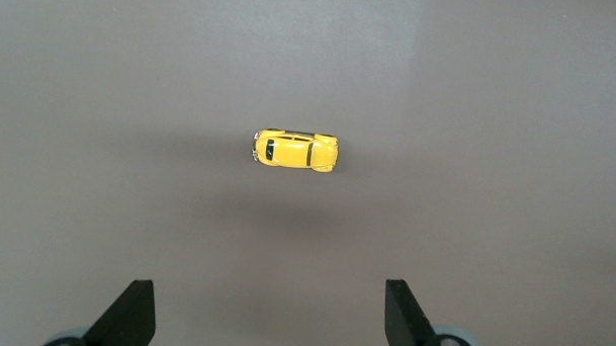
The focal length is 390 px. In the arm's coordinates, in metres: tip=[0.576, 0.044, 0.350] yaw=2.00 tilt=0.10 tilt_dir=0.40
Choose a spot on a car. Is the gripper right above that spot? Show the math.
Car: pixel (294, 151)
Spot straight below the gripper: (287, 139)
Gap right in the picture ≈ 0.008 m
Gap up in the picture ≈ -0.013 m
Picture right, in the arm's axes = (cos(yaw), sin(yaw)) = (cos(2.00), sin(2.00)) = (-0.416, 0.909)
Picture up, in the arm's axes = (-sin(yaw), cos(yaw)) = (-0.909, -0.416)
Move = gap right * picture right + gap up * picture up = 0.008 * (-0.416, 0.909) + (-0.013) * (-0.909, -0.416) = (0.008, 0.013) m
Goal = tip + move = (0.576, 0.044) + (0.008, 0.013) = (0.584, 0.057) m
Distance to move = sqrt(0.008^2 + 0.013^2) = 0.015 m
Lined up (within 0.02 m)? 0.015 < 0.02, so yes
